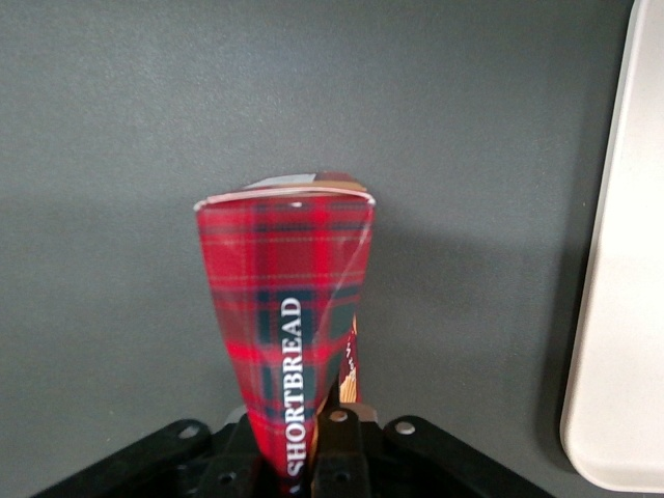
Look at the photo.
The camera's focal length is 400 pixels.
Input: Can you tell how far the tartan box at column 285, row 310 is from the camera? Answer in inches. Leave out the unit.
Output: 3.5
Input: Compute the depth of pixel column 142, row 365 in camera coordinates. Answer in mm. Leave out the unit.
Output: 205
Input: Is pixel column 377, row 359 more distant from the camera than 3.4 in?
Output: Yes
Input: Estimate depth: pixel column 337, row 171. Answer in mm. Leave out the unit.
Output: 192
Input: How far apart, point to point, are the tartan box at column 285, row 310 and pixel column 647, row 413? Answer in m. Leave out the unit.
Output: 0.234
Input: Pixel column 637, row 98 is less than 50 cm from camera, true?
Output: Yes
